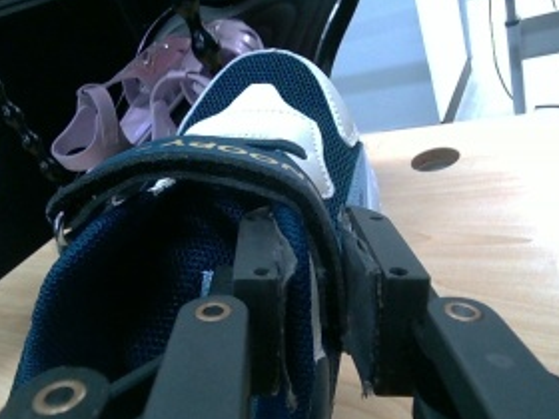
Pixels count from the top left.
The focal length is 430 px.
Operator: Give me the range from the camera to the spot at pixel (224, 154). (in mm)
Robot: 93mm, roughly.
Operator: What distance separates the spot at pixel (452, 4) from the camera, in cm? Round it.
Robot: The spot at pixel (452, 4) sits about 198cm away.
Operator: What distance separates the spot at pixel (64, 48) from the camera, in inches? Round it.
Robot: 52in from the camera.
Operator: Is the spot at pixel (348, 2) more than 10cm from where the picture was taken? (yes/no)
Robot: yes
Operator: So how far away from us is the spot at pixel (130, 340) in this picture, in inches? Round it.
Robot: It's about 5in away.
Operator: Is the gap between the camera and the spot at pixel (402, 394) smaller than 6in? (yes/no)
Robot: yes
